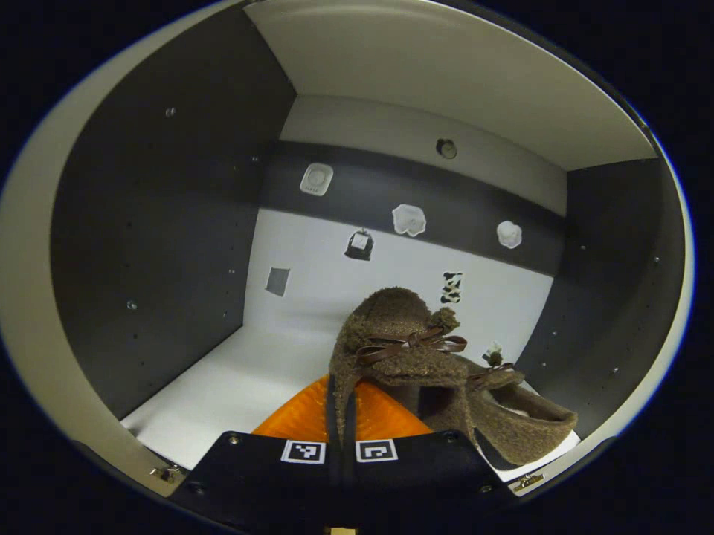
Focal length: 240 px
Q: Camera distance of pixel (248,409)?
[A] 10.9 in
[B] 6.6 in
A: B
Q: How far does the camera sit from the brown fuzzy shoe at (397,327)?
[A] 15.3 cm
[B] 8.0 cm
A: A
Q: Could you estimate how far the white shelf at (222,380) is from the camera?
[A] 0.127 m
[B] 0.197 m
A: B
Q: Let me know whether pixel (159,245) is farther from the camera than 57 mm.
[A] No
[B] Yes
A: B
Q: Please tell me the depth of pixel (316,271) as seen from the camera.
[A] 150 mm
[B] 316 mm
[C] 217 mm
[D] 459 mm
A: B
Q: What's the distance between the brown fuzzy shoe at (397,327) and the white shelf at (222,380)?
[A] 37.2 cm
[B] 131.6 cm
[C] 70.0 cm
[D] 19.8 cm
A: D
